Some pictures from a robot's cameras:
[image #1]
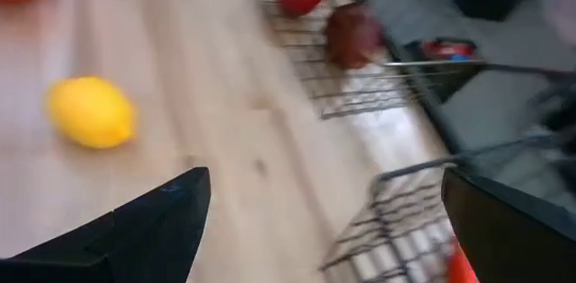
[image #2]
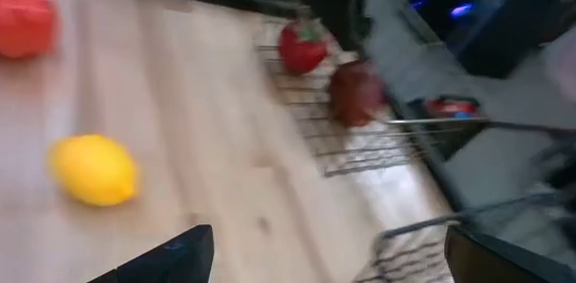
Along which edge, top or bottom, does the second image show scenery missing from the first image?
top
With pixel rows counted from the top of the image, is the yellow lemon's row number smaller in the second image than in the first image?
no
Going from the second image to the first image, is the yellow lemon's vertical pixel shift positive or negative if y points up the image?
positive
